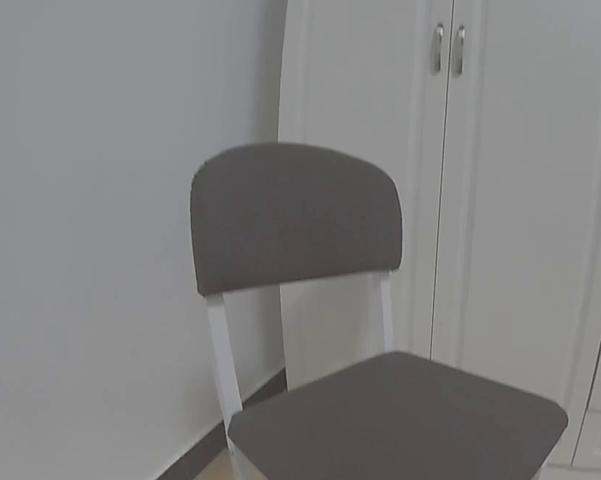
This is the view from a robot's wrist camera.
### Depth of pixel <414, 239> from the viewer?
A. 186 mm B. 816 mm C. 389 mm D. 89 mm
B

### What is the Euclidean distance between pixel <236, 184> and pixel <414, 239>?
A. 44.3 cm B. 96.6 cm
A

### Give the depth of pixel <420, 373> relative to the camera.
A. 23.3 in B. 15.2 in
A

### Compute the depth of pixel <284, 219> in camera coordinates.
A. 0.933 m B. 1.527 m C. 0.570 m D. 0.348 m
C

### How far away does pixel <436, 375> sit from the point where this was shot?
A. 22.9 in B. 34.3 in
A

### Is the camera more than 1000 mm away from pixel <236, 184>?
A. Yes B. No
B

